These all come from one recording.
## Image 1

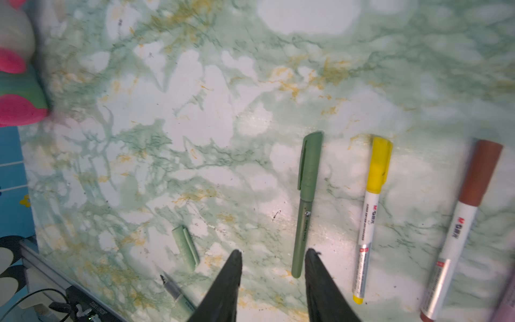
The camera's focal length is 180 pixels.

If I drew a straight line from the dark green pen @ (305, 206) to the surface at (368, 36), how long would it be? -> 13.8 centimetres
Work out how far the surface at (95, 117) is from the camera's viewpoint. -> 26.5 centimetres
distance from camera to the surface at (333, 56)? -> 14.6 centimetres
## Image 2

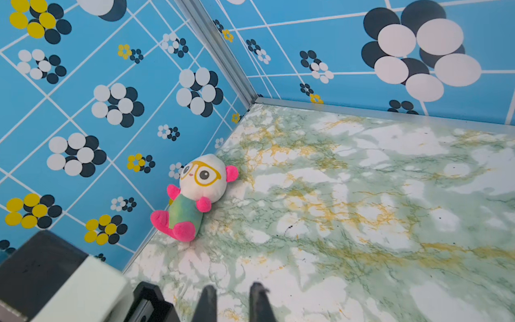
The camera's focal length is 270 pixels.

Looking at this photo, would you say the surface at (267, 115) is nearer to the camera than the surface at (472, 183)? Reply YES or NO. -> NO
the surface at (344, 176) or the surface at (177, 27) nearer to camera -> the surface at (344, 176)
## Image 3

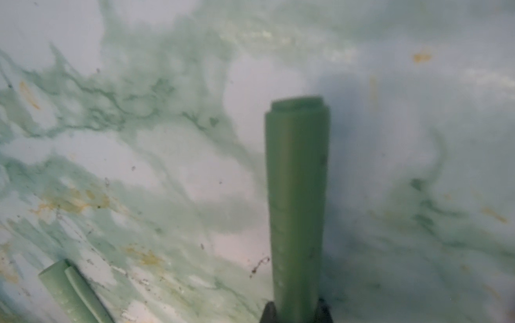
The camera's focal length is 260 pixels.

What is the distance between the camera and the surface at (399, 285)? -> 7.5 centimetres
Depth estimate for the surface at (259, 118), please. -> 7.6 centimetres
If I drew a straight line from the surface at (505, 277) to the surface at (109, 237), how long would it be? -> 15.8 centimetres
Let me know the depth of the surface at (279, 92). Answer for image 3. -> 7.1 centimetres
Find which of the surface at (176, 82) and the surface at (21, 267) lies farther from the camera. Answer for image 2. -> the surface at (176, 82)
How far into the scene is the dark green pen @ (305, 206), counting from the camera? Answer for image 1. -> 16.3 centimetres
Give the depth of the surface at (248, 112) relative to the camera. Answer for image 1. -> 18.0 centimetres
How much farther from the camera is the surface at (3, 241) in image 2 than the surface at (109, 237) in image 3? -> 38.4 centimetres
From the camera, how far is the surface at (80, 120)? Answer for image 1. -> 27.9 centimetres
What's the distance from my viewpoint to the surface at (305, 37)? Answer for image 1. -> 15.1 centimetres
